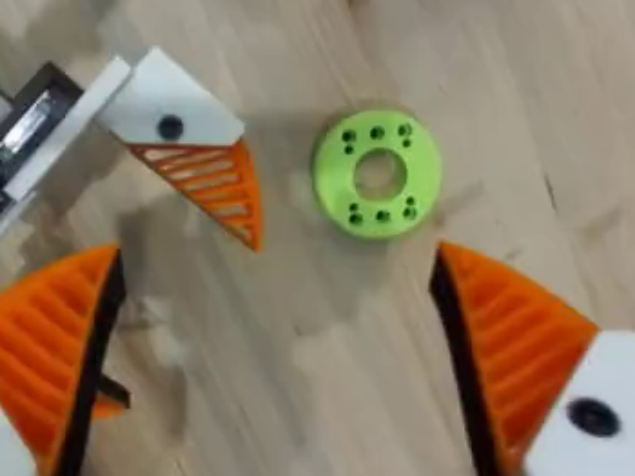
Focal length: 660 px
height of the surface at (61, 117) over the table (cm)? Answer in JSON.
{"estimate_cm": 18.9}
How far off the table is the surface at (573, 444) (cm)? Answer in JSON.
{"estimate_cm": 37.8}
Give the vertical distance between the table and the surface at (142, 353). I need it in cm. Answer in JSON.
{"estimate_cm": 0.0}
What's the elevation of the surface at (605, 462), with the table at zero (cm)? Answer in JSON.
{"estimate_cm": 38.1}
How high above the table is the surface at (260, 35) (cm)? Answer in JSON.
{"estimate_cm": 0.0}
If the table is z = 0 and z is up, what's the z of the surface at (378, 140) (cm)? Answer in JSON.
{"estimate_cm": 1.9}
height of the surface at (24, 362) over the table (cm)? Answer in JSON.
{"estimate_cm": 35.1}
